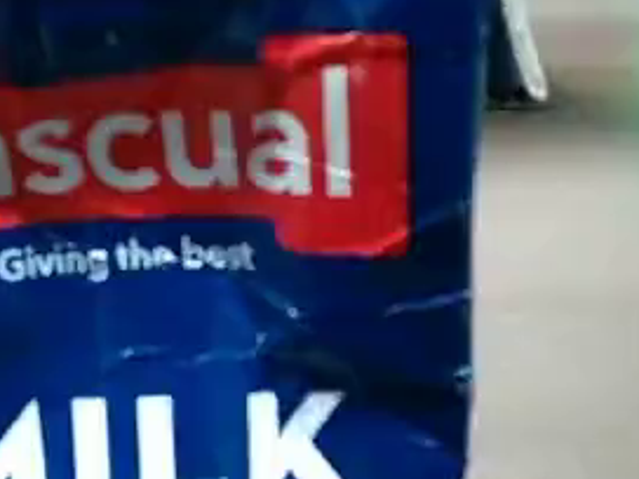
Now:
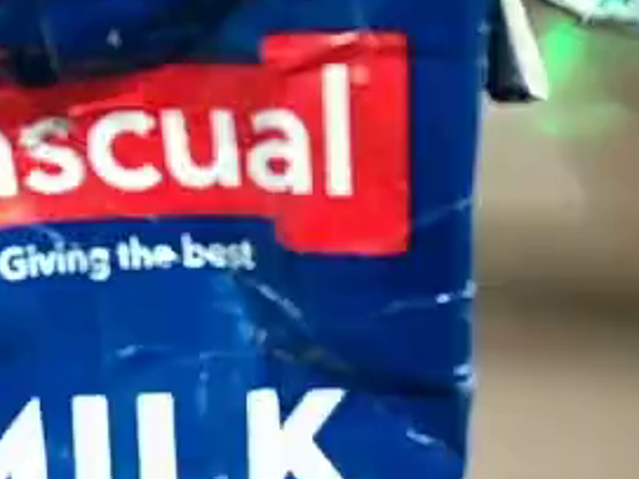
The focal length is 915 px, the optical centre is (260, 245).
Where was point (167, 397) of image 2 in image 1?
moved
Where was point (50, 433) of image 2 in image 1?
moved
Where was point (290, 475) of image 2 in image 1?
moved
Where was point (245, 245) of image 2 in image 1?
moved
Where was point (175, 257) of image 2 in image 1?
moved
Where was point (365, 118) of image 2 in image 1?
moved
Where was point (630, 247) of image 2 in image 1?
out of view
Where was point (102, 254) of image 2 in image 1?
moved
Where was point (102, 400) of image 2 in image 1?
moved
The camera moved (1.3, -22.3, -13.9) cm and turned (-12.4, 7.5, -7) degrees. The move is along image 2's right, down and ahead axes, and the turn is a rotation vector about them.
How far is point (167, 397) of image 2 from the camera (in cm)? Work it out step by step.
Match in image 1: it moved, so can't triangulate
Estimated depth ≈ 8.8 cm
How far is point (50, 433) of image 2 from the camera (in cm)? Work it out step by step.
Match in image 1: it moved, so can't triangulate
Estimated depth ≈ 8.9 cm
